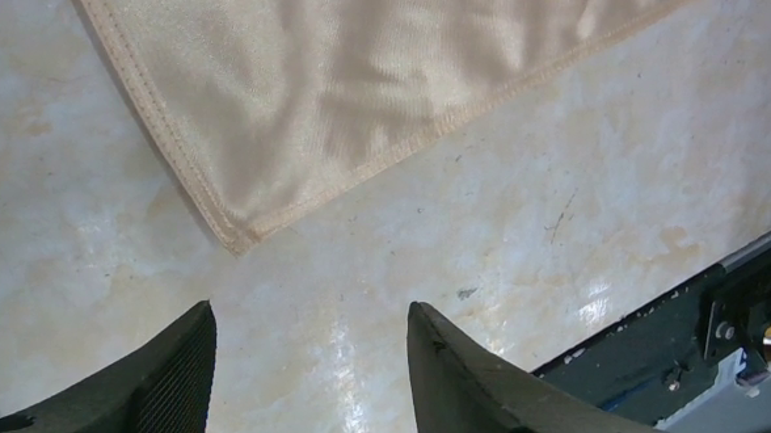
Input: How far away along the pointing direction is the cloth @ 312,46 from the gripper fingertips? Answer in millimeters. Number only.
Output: 104
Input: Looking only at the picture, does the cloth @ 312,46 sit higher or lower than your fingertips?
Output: higher
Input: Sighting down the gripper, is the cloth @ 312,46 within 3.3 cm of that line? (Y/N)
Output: Y
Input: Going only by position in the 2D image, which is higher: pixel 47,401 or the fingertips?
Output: the fingertips
